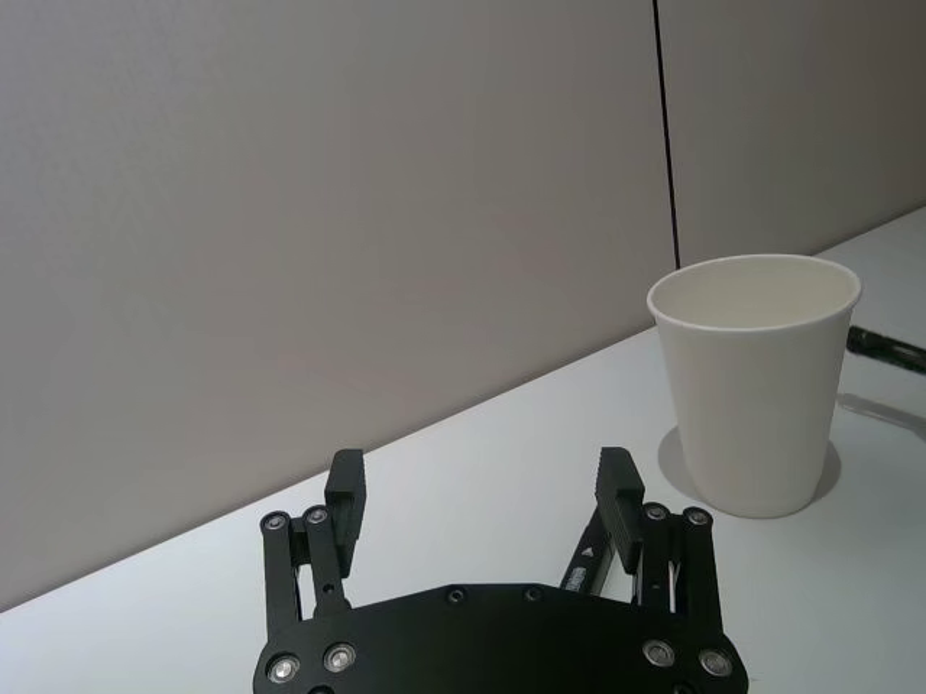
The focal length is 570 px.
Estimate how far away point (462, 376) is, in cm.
44.5
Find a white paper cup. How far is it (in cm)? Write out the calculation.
Pixel: (753, 382)
Endpoints: (666, 363), (835, 399)
Size in pixels = √((835 − 666)² + (399 − 363)²) = 173 px
Physical size ≈ 7.8 cm
Distance = focal length × physical size ÷ size in pixels = 570 × 7.8 ÷ 173 = 25.7 cm
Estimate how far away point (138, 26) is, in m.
0.293
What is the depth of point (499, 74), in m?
0.377
